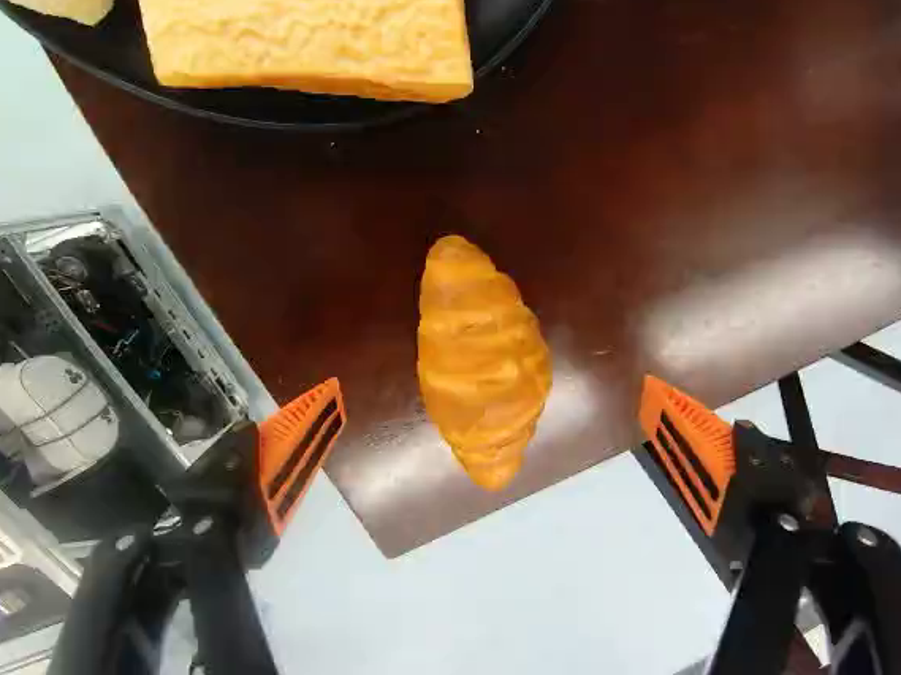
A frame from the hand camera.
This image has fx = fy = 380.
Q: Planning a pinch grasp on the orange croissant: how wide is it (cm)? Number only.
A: 6.5
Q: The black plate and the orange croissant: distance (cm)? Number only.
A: 14.9
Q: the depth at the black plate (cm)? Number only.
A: 15.2
